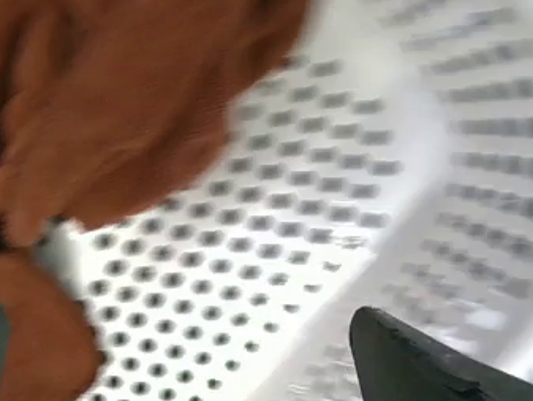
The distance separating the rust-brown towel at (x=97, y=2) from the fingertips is 0.11 metres.
